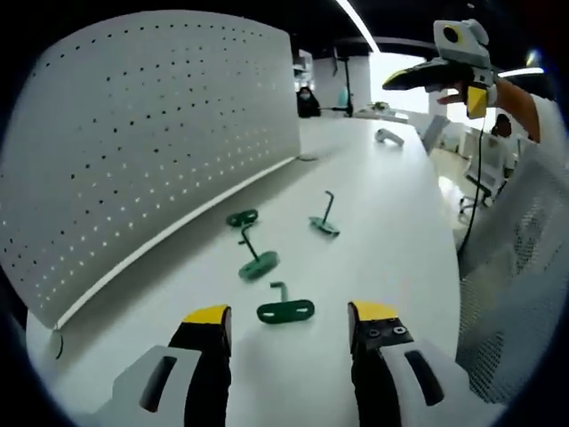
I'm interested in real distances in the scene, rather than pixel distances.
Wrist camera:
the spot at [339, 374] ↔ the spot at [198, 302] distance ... 14.1 centimeters
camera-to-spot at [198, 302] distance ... 15.8 centimeters
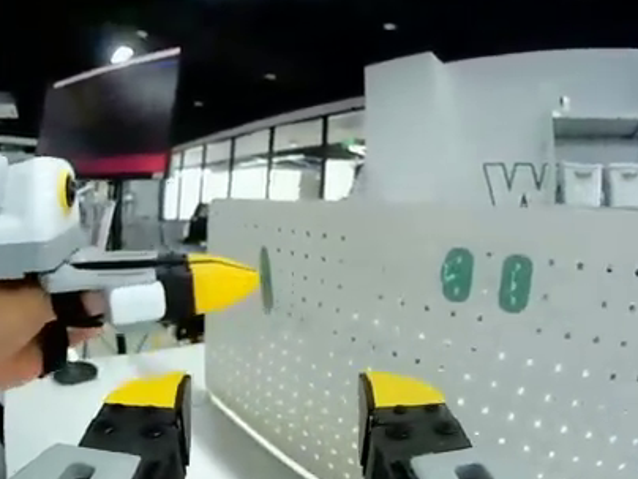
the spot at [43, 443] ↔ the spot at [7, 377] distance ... 34.8 centimeters
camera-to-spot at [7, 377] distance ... 12.3 centimeters
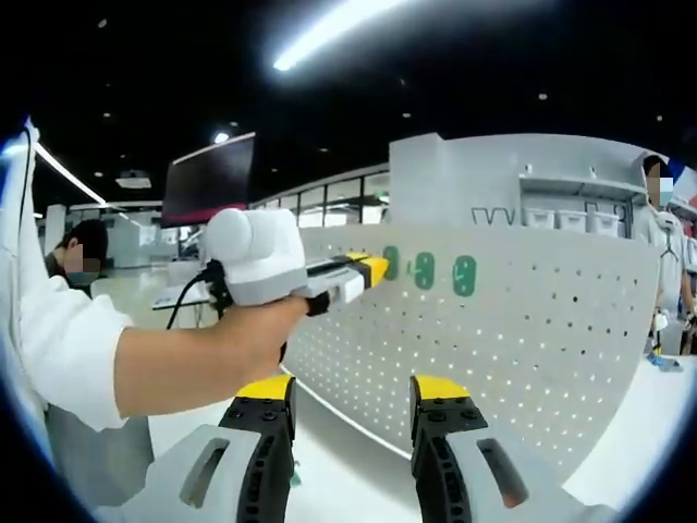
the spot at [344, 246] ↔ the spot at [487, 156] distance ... 277.8 centimeters
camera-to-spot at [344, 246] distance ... 37.0 centimeters
